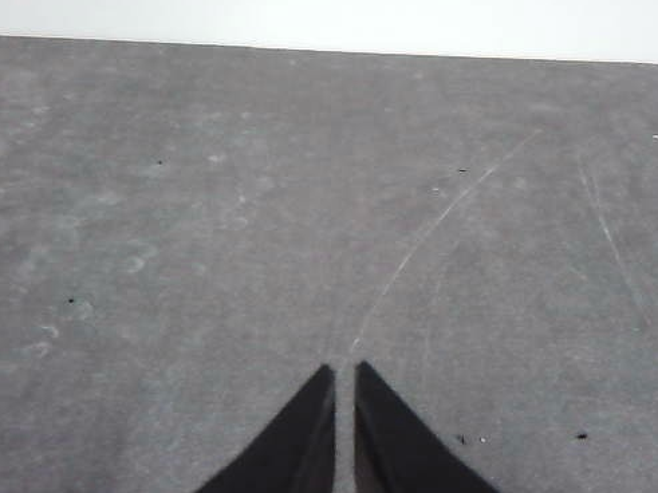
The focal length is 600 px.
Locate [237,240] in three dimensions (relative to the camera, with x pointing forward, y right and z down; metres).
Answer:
(0.370, -0.056, -0.004)

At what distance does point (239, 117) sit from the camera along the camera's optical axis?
0.524 metres

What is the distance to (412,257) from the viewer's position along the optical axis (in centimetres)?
36.6

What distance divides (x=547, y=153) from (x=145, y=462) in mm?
400

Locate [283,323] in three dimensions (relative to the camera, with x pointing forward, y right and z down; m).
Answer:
(0.310, -0.023, 0.040)

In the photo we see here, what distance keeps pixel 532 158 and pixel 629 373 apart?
23.9 centimetres

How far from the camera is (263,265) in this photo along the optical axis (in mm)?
349

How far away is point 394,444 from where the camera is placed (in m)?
0.089

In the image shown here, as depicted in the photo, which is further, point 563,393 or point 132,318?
point 132,318

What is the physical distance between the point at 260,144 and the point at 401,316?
223mm

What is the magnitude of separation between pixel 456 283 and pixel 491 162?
17.2cm

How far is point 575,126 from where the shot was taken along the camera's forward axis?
554 mm

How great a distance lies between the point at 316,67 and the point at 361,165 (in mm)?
226

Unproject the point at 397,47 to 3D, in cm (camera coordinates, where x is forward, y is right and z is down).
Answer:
(69.0, 7.8, -22.9)

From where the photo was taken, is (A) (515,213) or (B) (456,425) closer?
(B) (456,425)

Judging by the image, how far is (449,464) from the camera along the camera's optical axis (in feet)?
0.272

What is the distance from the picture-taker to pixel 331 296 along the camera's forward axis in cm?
33.1

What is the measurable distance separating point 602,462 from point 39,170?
0.384 m

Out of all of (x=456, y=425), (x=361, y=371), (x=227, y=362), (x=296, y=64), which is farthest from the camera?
(x=296, y=64)

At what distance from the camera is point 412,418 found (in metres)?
0.097

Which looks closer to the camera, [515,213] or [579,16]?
[515,213]

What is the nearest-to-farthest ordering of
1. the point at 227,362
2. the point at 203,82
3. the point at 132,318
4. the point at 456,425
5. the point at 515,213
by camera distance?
the point at 456,425, the point at 227,362, the point at 132,318, the point at 515,213, the point at 203,82

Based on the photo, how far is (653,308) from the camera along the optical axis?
33.9 cm
